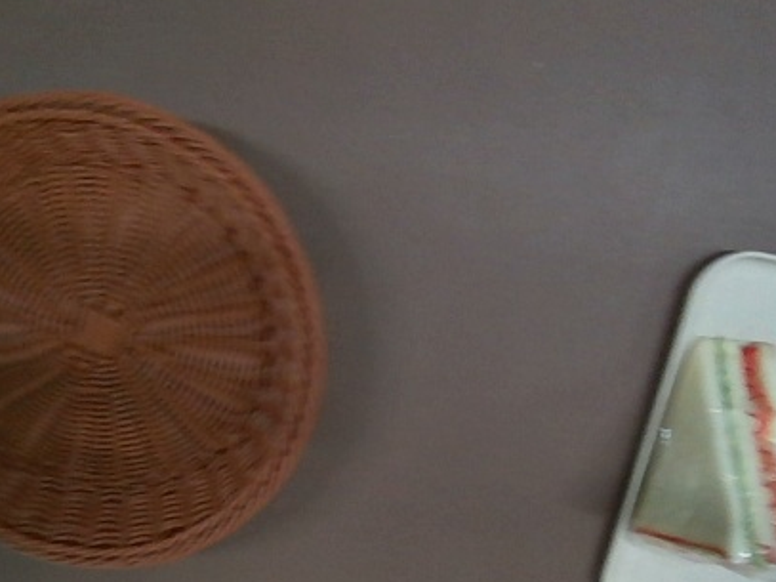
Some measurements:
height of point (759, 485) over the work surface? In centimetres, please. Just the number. 8.2
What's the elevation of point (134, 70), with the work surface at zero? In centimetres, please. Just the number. 0.0
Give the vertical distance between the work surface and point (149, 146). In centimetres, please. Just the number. 3.4
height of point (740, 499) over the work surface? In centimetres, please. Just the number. 9.0
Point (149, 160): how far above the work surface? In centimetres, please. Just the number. 2.4
